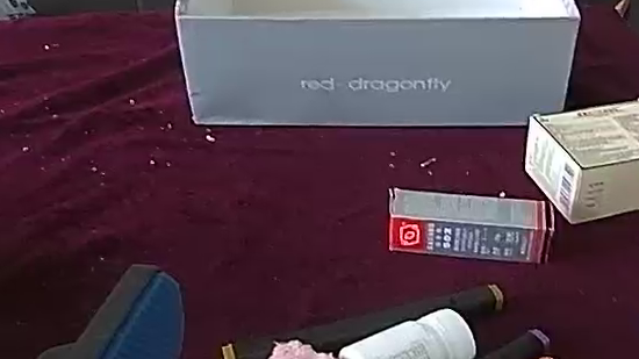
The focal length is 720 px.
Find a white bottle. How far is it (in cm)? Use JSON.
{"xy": [409, 357], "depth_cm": 30.3}
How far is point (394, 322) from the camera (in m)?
0.34
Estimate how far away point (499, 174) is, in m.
0.50
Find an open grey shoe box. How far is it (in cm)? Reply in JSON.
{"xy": [377, 72], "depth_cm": 51.9}
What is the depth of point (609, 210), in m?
0.45
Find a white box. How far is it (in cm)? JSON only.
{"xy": [615, 162], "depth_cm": 43.6}
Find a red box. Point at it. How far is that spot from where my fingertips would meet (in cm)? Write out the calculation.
Where the fingertips would meet: pixel (417, 288), depth: about 12.9 cm
Red box: pixel (469, 225), depth: about 40.4 cm
Ahead = object depth - fingertip depth = 40.4 - 12.9 = 27.5 cm
Right of the fingertips: about 3.2 cm
Down from the fingertips: about 4.0 cm
Total distance = sqrt(ahead^2 + right^2 + down^2) = sqrt(27.5^2 + 3.2^2 + 4.0^2) = 28.0 cm
